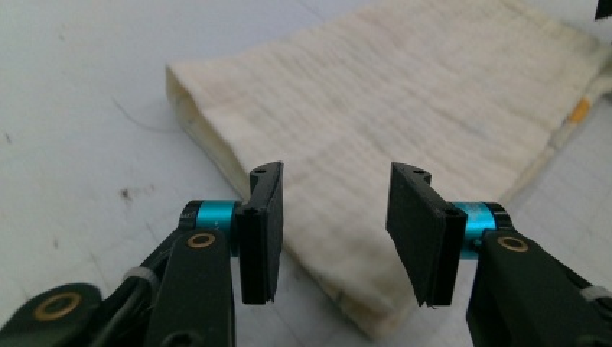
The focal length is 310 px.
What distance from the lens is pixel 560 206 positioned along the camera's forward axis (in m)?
0.157

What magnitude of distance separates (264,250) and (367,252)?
0.066 meters

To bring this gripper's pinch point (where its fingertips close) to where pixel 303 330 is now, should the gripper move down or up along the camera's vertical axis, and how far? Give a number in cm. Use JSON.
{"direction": "down", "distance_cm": 4.6}

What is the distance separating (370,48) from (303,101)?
75 mm

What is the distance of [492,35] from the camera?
24.9cm

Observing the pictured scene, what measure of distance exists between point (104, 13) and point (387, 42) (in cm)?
18.1

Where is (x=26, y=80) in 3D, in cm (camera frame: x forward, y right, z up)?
(15.0, -13.5, 4.5)

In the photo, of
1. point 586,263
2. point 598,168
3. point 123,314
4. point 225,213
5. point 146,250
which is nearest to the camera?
point 123,314

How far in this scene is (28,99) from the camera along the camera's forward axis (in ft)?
0.471

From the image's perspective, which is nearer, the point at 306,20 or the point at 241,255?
the point at 241,255

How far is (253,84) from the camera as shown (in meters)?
0.173

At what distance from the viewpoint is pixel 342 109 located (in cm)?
17.2

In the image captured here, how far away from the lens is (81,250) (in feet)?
0.361

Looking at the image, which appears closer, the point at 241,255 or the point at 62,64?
the point at 241,255

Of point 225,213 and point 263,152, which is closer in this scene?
point 225,213

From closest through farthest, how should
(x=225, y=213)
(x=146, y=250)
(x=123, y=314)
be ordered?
(x=123, y=314) → (x=225, y=213) → (x=146, y=250)

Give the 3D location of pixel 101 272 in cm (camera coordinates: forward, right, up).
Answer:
(10.7, -7.0, -3.4)

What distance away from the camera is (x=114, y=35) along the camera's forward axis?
0.585 feet

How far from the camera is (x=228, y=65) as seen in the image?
0.178 metres

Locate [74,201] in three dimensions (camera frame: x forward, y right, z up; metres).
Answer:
(0.120, -0.089, -0.011)

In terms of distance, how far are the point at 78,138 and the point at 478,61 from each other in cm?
24.8

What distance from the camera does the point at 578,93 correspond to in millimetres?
220

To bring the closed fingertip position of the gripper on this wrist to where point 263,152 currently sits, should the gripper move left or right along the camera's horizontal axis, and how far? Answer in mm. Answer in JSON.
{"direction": "left", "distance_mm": 30}

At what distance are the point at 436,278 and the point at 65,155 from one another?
0.147m

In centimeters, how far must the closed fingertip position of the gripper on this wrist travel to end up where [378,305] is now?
4.5

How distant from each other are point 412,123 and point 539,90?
0.113 metres

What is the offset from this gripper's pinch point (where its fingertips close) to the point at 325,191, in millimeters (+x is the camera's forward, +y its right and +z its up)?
(26, -1, -1)
